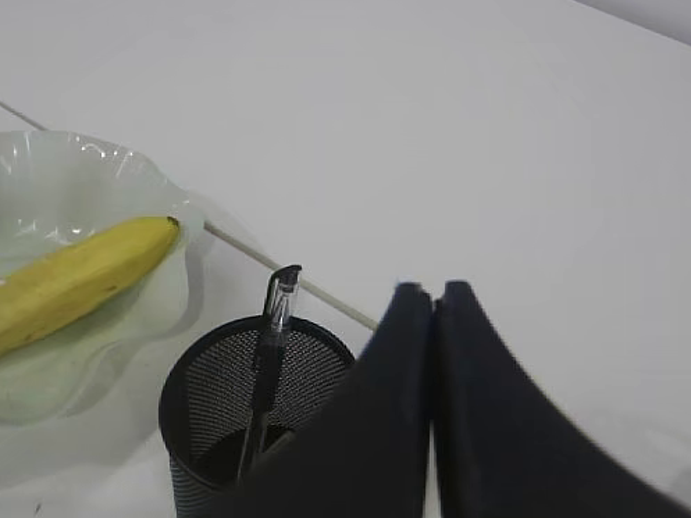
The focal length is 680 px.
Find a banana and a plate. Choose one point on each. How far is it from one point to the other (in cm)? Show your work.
Banana: pixel (66, 281), depth ≈ 39.1 cm
Plate: pixel (74, 165), depth ≈ 46.0 cm
Gap in the image plane ≈ 7.2 cm
Depth gap = 46.0 - 39.1 = 6.9 cm
Distance = √(gap in the image plane² + depth gap²) = √(7.2² + 6.9²) = 10.0 cm
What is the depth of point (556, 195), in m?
0.584
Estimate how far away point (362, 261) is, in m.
0.493
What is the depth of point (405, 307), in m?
0.105
